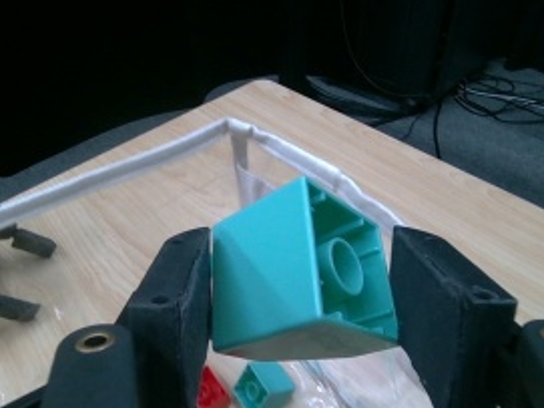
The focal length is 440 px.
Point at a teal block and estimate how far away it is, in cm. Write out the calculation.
Position in the image: (263, 388)
Opposite edges: (241, 403), (284, 370)
Span in pixels = sqrt((284 - 241)**2 + (403 - 370)**2) = 54 px
True span ~ 4.3 cm
Distance = focal length * true span / span in pixels = 440 * 4.3 / 54 = 35.0 cm
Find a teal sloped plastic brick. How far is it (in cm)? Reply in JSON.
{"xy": [302, 294], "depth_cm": 8.0}
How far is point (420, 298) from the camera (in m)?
0.08
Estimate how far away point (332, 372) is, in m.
0.36
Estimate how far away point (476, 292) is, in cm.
7.1
